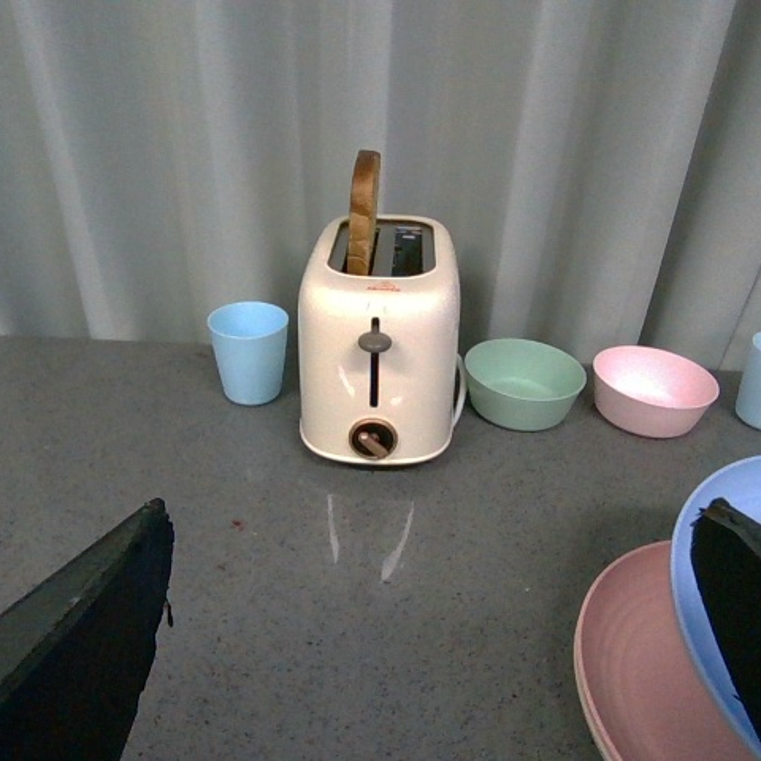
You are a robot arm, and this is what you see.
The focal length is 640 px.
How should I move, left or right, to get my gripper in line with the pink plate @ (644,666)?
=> Right, as far as I can tell.
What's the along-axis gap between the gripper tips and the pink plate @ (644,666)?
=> 176 mm from the fingertips.
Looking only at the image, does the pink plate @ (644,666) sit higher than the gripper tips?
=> No.
